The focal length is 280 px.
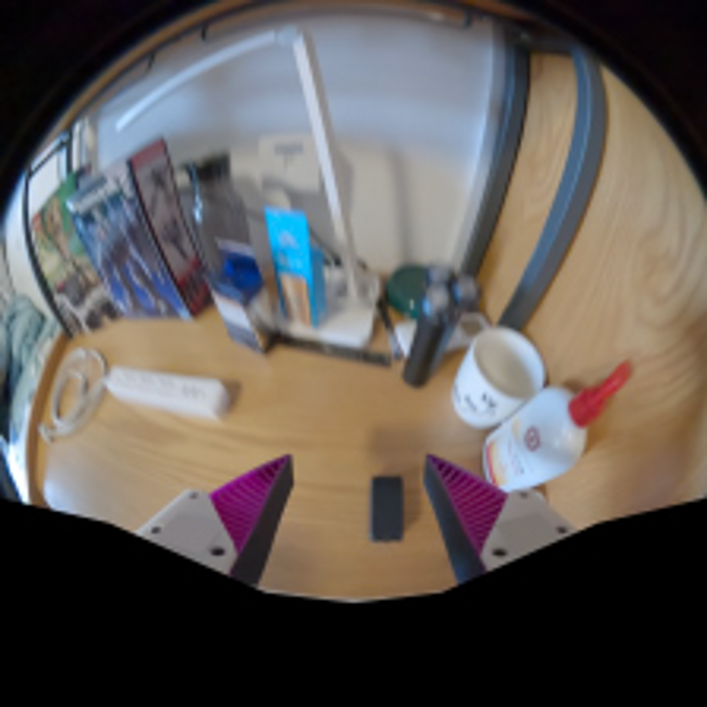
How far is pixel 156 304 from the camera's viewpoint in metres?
0.368

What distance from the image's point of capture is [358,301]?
1.248 feet

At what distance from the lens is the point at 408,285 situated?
41.2cm

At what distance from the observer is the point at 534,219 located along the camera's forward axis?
0.264 m

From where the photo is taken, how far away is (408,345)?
36.2cm

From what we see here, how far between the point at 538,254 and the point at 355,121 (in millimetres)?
312

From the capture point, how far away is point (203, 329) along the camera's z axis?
39.3cm

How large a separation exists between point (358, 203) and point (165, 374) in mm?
407

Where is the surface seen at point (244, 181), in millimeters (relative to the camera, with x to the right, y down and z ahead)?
(-184, -288, 371)

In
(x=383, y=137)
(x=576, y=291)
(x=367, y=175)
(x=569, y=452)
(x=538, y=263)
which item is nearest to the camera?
(x=569, y=452)

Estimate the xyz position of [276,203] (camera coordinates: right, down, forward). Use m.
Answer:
(-0.132, -0.252, 0.406)

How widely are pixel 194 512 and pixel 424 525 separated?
0.797 feet

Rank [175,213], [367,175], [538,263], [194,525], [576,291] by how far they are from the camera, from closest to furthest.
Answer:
[194,525], [576,291], [538,263], [175,213], [367,175]

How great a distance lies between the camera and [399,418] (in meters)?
0.319

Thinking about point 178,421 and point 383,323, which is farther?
point 383,323

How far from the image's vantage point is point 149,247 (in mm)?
274

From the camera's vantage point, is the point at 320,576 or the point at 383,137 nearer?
the point at 320,576

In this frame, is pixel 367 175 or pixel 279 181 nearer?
pixel 279 181

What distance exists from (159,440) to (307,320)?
261 mm

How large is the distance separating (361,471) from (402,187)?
41.4cm

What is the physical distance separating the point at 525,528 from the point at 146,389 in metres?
0.412

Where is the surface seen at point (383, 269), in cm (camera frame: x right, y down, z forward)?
(5.7, -16.1, 51.8)

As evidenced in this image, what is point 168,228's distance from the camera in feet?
0.949
